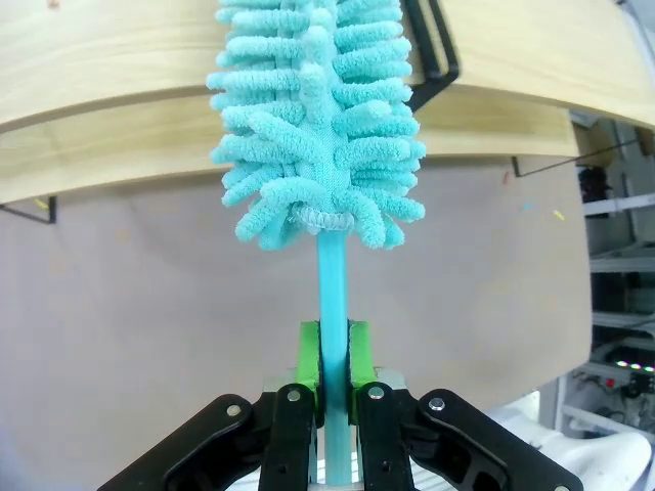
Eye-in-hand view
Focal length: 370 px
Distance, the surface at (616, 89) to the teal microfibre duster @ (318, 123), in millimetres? 379
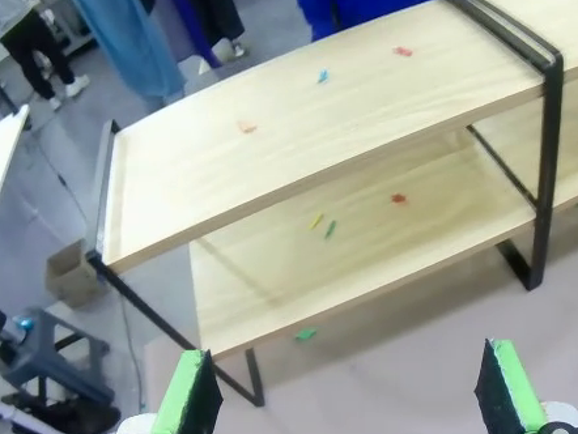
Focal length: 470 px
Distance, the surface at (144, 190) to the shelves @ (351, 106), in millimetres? 201
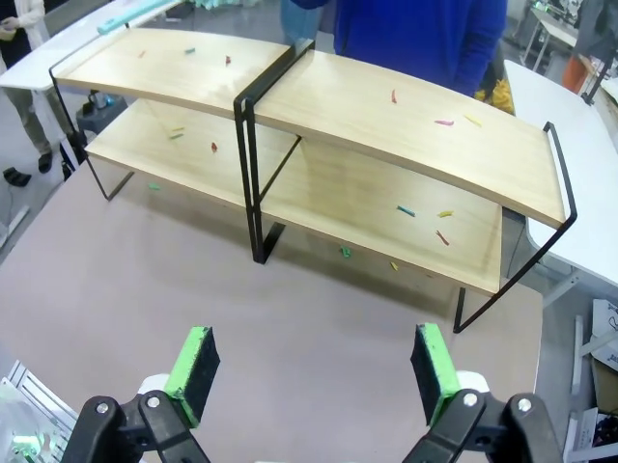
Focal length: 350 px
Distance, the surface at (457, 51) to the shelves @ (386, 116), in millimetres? 598
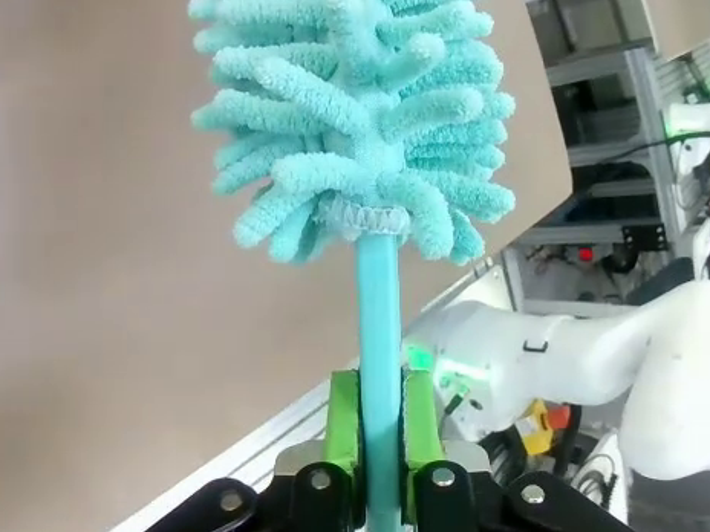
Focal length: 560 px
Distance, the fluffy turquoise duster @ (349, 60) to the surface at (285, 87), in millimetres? 14
